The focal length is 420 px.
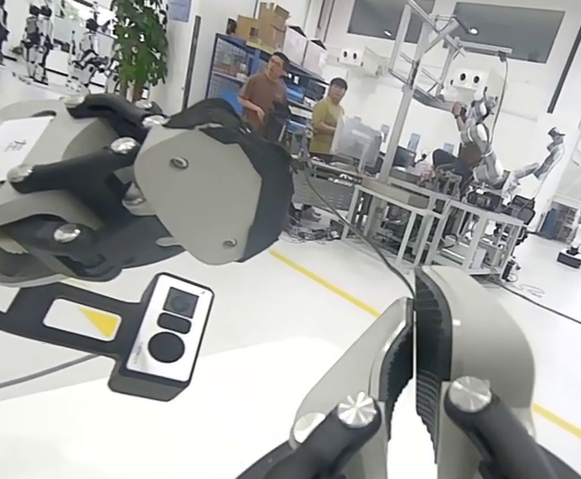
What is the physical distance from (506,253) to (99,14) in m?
6.186

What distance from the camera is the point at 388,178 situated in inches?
182.43

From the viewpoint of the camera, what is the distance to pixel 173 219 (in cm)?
17.4

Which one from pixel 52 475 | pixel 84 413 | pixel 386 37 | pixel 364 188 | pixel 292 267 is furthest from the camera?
pixel 386 37

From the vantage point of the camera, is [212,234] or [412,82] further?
[412,82]

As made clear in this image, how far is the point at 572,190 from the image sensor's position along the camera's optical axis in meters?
5.850

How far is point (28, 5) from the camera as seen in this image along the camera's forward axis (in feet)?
23.232

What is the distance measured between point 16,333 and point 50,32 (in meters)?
7.794

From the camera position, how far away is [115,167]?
0.554ft

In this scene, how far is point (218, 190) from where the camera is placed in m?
0.172

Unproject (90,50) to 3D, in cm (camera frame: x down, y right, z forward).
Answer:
(-238.2, -238.4, 681.0)

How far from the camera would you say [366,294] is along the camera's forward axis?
3135 millimetres

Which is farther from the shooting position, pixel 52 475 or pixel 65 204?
pixel 52 475

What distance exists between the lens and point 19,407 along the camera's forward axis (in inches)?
18.88

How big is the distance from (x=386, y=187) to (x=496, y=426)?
438.3 cm

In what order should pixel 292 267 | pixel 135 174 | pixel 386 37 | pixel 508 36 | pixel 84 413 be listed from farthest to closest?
1. pixel 386 37
2. pixel 508 36
3. pixel 292 267
4. pixel 84 413
5. pixel 135 174

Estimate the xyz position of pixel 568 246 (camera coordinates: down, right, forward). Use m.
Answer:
(0.068, 4.587, 6.040)

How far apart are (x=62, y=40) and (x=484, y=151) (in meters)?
5.912

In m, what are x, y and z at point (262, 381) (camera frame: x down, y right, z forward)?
(0.200, -0.034, 0.593)

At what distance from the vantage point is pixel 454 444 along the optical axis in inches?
2.91

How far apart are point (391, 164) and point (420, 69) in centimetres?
104.4

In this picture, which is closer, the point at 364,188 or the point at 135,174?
the point at 135,174

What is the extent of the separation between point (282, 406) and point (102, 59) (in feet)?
22.905
